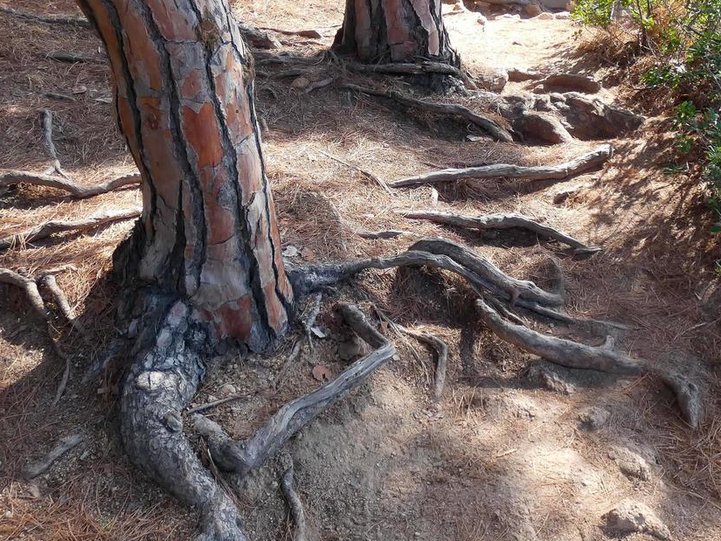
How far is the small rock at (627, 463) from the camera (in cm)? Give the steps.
Opposite edges: (609, 454), (651, 473)
Actual size ≈ 19.2 cm
Size in the image = √((651 − 609)² + (473 − 454)²) = 46 px
Focal length ≈ 770 px
Depth = focal length × actual size / size in the image = 770 × 19.2 / 46 = 321.4 cm
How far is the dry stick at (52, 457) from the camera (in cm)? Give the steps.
Opposite edges: (26, 477), (82, 434)
Actual size ≈ 25.5 cm
Size in the image = √((82 − 26)² + (477 − 434)²) = 71 px
Depth = focal length × actual size / size in the image = 770 × 25.5 / 71 = 276.5 cm
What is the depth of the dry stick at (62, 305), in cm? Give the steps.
Opposite edges: (41, 274), (82, 330)
Actual size ≈ 29.2 cm
Size in the image = √((82 − 41)² + (330 − 274)²) = 69 px
Depth = focal length × actual size / size in the image = 770 × 29.2 / 69 = 325.9 cm
